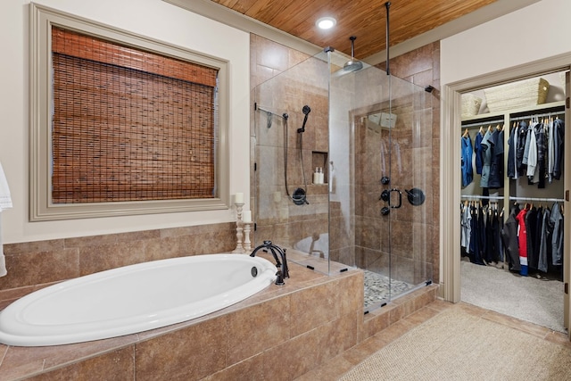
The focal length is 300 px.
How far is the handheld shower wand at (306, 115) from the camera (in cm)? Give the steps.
Edges: (307, 105), (301, 133)
Actual span ≈ 25.6 cm
Apparent span = √((307 − 301)² + (133 − 105)²) = 29 px
Distance = focal length × actual span ÷ apparent span = 300 × 25.6 ÷ 29 = 264.8 cm
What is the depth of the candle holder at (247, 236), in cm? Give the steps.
Edges: (247, 223), (247, 253)
Actual span ≈ 25.6 cm
Apparent span = 253 − 223 = 30 px
Distance = focal length × actual span ÷ apparent span = 300 × 25.6 ÷ 30 = 256.0 cm
